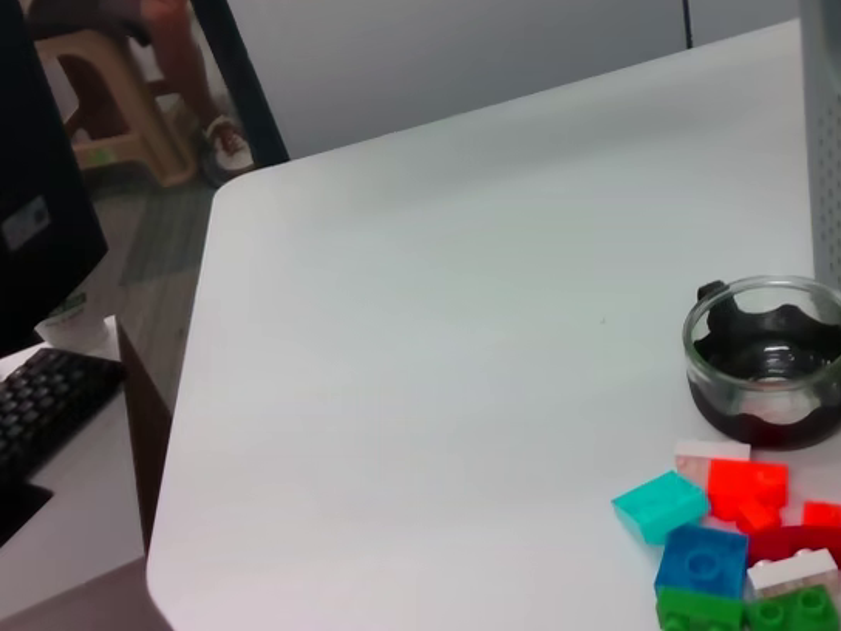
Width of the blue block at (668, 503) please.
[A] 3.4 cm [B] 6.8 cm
A
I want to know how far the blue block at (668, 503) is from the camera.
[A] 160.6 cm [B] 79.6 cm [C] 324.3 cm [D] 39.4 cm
D
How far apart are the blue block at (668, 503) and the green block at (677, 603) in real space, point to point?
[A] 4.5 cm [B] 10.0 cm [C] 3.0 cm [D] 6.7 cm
A
